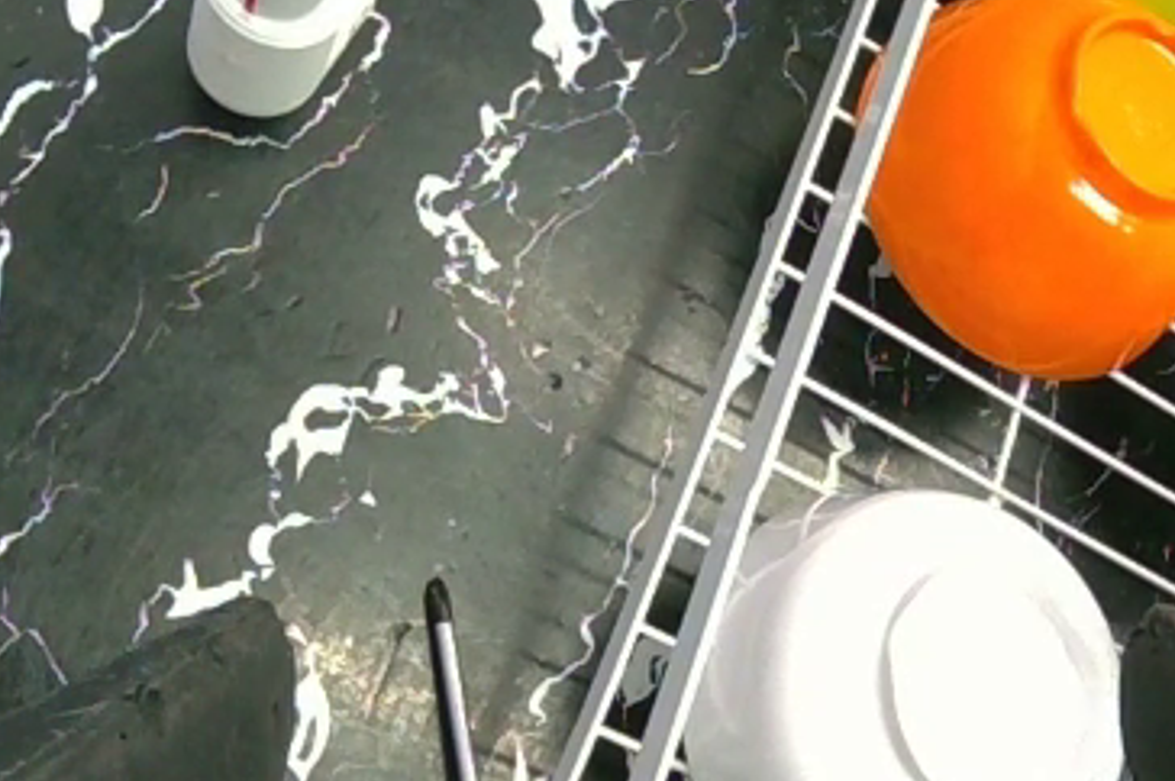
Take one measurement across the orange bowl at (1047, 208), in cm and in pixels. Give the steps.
Physical size ≈ 9.9 cm
Opposite edges: (985, 356), (1130, 4)
Apparent size = sqrt((1130 - 985)^2 + (356 - 4)^2) = 381 px
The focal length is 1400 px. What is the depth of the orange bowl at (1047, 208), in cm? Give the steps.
Depth = focal length * physical size / apparent size = 1400 * 9.9 / 381 = 36.4 cm
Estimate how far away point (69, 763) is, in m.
0.098
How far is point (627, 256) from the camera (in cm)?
40.2
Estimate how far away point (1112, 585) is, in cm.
44.8
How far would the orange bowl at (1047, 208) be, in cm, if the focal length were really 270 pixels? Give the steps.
Depth = focal length * physical size / apparent size = 270 * 9.9 / 381 = 7.0 cm
